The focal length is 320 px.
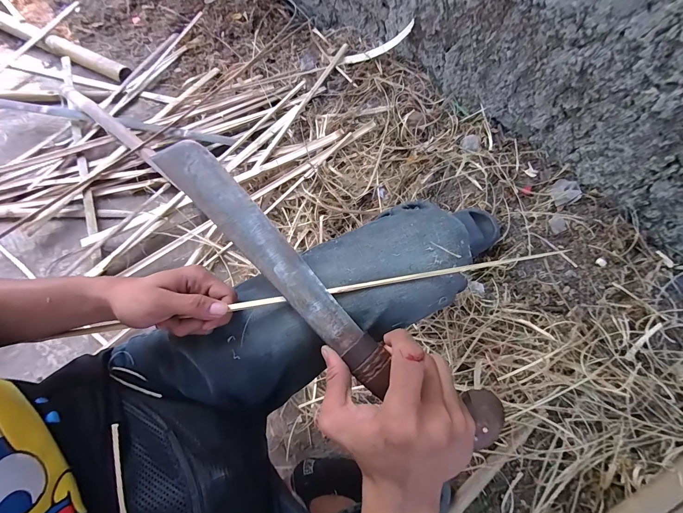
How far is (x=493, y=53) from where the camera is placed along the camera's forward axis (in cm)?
81.6

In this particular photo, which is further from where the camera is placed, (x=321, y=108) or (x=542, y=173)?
(x=321, y=108)

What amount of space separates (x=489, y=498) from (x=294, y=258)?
2.375 feet

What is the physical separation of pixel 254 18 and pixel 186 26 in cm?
25.8

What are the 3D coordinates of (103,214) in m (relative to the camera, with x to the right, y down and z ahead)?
(-0.697, -0.123, 0.928)

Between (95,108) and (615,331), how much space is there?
1.574 m

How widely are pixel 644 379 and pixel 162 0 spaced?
2.011 metres

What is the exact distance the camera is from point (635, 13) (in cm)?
58.6

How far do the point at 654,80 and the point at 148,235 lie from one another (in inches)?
47.00

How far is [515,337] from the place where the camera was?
2.450ft

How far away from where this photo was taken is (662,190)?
2.355 feet

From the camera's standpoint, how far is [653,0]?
56.0 centimetres

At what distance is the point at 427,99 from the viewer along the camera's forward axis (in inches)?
38.65

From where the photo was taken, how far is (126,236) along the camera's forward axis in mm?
873

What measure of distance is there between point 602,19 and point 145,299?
3.012ft

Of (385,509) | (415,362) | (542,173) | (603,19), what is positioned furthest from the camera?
(542,173)

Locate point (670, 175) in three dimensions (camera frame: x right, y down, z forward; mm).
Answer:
(716, -176, 689)

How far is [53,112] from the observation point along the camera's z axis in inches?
41.12

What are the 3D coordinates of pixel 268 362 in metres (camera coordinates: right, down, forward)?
(-0.078, 0.111, 0.335)

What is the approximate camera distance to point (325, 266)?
30.5 cm

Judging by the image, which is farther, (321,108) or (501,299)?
(321,108)

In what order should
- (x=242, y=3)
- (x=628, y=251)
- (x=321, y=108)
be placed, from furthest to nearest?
(x=242, y=3), (x=321, y=108), (x=628, y=251)

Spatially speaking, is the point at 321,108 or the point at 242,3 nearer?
the point at 321,108
